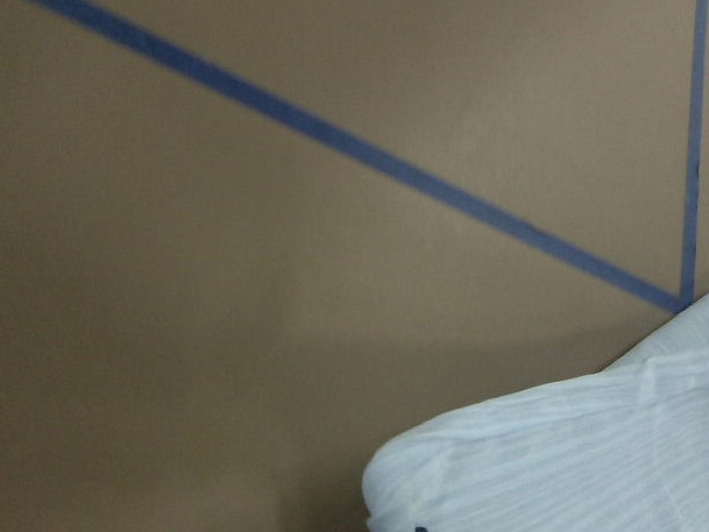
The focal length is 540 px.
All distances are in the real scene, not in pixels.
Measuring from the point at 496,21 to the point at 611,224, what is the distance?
4.45 inches

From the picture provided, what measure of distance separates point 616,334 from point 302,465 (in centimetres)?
15.5

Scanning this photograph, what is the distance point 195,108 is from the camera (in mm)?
197

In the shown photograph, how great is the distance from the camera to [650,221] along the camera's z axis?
10.66 inches

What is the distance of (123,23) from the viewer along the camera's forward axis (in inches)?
7.65

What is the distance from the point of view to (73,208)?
0.576ft

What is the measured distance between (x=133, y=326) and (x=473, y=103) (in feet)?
0.560

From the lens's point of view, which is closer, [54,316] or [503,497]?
[54,316]

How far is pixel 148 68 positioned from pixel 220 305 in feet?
0.292

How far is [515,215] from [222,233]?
0.127 m

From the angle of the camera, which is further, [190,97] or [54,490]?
[190,97]

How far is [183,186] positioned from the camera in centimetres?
18.9

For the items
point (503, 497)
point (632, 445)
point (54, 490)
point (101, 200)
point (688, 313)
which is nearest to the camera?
point (54, 490)

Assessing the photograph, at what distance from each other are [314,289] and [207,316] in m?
0.039

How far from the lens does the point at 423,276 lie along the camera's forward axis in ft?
0.710

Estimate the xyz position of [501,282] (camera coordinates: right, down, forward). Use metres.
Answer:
(0.062, 0.007, 0.229)

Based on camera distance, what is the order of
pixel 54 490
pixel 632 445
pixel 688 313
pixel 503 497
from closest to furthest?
1. pixel 54 490
2. pixel 503 497
3. pixel 632 445
4. pixel 688 313

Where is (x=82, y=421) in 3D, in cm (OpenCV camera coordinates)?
(-8.2, 4.7, 16.4)

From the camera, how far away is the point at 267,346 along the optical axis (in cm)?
18.8

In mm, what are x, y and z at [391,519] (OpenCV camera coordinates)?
(13, 85, 181)

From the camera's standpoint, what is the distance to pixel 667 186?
28.1 centimetres

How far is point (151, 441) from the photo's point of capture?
6.68 inches
